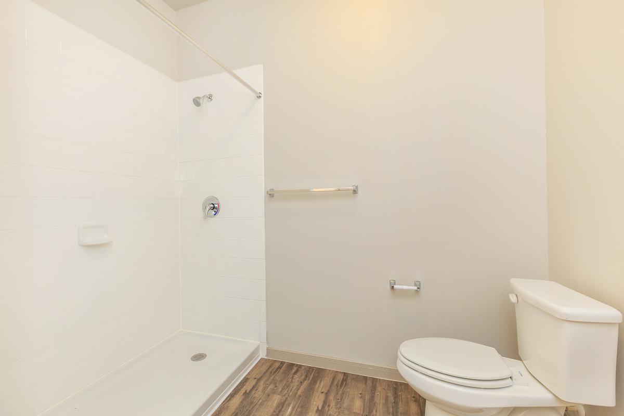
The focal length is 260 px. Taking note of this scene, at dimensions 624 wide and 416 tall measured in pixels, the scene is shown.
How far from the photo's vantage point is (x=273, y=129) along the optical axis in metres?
1.85

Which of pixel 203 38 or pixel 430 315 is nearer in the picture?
pixel 430 315

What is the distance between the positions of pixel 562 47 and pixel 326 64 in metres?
1.19

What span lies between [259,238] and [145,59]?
1.48 m

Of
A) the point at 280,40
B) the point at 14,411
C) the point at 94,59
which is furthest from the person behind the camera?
the point at 280,40

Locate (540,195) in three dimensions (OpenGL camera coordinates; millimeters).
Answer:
(1197, 67, -1387)

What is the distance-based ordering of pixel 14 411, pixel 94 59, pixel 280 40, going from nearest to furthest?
pixel 14 411 < pixel 94 59 < pixel 280 40

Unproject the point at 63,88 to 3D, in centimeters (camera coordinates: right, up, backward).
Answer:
(-129, 62, -137)

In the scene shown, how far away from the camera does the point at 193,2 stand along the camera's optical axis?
2041 millimetres

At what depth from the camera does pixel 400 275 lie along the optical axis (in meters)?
1.60

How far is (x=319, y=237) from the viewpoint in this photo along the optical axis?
175cm

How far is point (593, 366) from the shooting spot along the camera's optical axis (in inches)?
37.1

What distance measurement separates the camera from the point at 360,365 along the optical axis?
5.49 feet

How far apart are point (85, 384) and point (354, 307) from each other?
5.17ft

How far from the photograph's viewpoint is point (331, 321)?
1.74 meters

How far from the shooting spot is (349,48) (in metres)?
1.66

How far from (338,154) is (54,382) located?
1937mm

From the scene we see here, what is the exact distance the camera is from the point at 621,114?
947mm

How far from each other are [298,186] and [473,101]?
1136 millimetres

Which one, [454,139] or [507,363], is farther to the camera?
[454,139]

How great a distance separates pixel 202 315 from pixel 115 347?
0.57m

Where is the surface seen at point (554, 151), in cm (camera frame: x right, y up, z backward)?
(121, 28, -132)

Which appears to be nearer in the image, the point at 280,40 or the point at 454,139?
the point at 454,139
